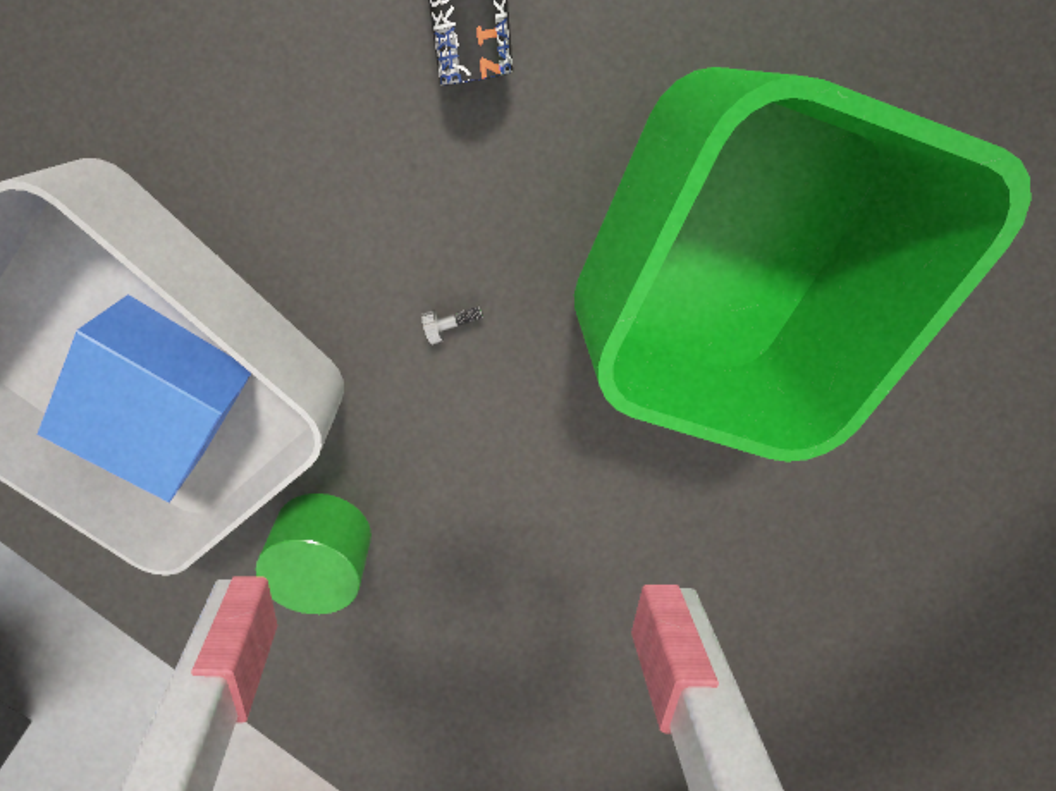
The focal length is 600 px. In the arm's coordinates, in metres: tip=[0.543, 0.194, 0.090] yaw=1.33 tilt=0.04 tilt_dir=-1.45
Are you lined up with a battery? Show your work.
Battery: pixel (470, 28)
Spot straight below the gripper: (471, 332)
Gap right in the image ~ -0.002 m
Gap up in the image ~ 0.116 m
Image right, in the arm's axes = (cos(yaw), sin(yaw)) = (cos(1.33), sin(1.33)) = (0.238, 0.971)
Image up, in the arm's axes = (-sin(yaw), cos(yaw)) = (-0.971, 0.238)
Move = gap right * image right + gap up * image up = -0.002 * (0.238, 0.971) + 0.116 * (-0.971, 0.238) = (-0.113, 0.026) m
Target = tip + move = (0.543, 0.194) + (-0.113, 0.026) = (0.430, 0.220) m
Length of the move = sqrt((-0.113)**2 + 0.026**2) = 0.116 m
Lined up (within 0.02 m)? 0.116 >= 0.02, so no
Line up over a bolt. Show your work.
Bolt: pixel (448, 322)
Spot straight below the gripper: (471, 332)
Gap right in the image ~ -0.010 m
Gap up in the image ~ 0.009 m
Image right, in the arm's axes = (cos(yaw), sin(yaw)) = (cos(1.33), sin(1.33)) = (0.238, 0.971)
Image up, in the arm's axes = (-sin(yaw), cos(yaw)) = (-0.971, 0.238)
Move = gap right * image right + gap up * image up = -0.010 * (0.238, 0.971) + 0.009 * (-0.971, 0.238) = (-0.011, -0.008) m
Target = tip + move = (0.543, 0.194) + (-0.011, -0.008) = (0.532, 0.186) m
Length of the move = sqrt((-0.011)**2 + (-0.008)**2) = 0.014 m
Lined up already (within 0.02 m)? 0.014 < 0.02, so yes
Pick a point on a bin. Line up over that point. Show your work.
Bin: pixel (785, 257)
Spot straight below the gripper: (471, 332)
Gap right in the image ~ 0.129 m
Gap up in the image ~ 0.038 m
Image right, in the arm's axes = (cos(yaw), sin(yaw)) = (cos(1.33), sin(1.33)) = (0.238, 0.971)
Image up, in the arm's axes = (-sin(yaw), cos(yaw)) = (-0.971, 0.238)
Move = gap right * image right + gap up * image up = 0.129 * (0.238, 0.971) + 0.038 * (-0.971, 0.238) = (-0.006, 0.134) m
Target = tip + move = (0.543, 0.194) + (-0.006, 0.134) = (0.537, 0.328) m
Length of the move = sqrt((-0.006)**2 + 0.134**2) = 0.134 m
Lined up already (within 0.02 m)? 0.134 >= 0.02, so no
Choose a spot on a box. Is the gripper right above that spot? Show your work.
Box: pixel (141, 396)
Spot straight below the gripper: (471, 332)
Gap right in the image ~ -0.138 m
Gap up in the image ~ -0.012 m
Image right, in the arm's axes = (cos(yaw), sin(yaw)) = (cos(1.33), sin(1.33)) = (0.238, 0.971)
Image up, in the arm's axes = (-sin(yaw), cos(yaw)) = (-0.971, 0.238)
Move = gap right * image right + gap up * image up = -0.138 * (0.238, 0.971) + (-0.012) * (-0.971, 0.238) = (-0.021, -0.137) m
Target = tip + move = (0.543, 0.194) + (-0.021, -0.137) = (0.522, 0.057) m
Length of the move = sqrt((-0.021)**2 + (-0.137)**2) = 0.139 m
Lined up (within 0.02 m)? 0.139 >= 0.02, so no
